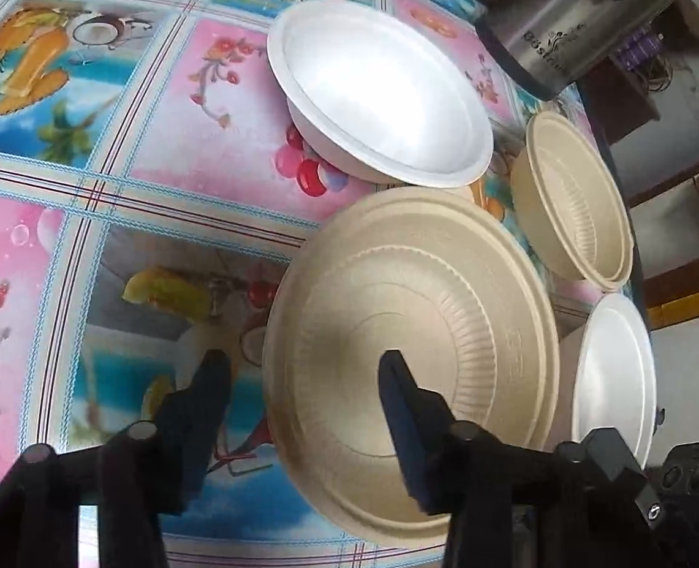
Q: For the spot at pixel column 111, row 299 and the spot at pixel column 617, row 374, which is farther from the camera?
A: spot at pixel column 617, row 374
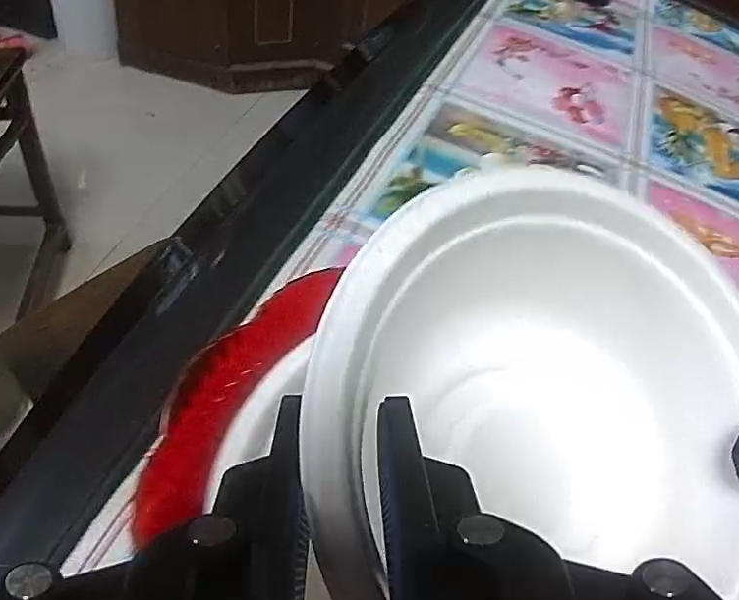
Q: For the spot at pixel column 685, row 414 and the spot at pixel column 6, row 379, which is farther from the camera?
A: spot at pixel column 6, row 379
